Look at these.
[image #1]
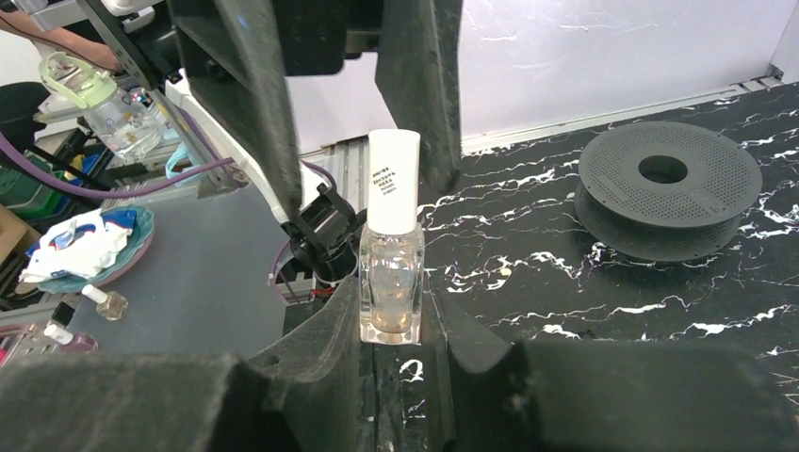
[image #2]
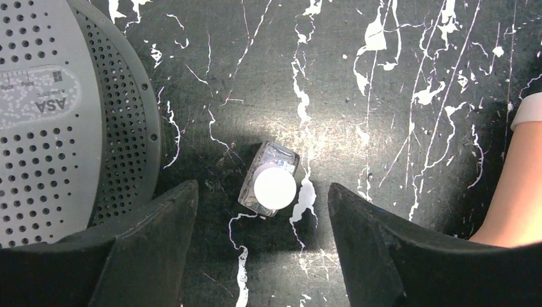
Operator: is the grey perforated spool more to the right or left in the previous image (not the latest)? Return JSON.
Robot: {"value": "right"}
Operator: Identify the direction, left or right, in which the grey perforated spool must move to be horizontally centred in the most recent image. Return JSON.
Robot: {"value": "right"}
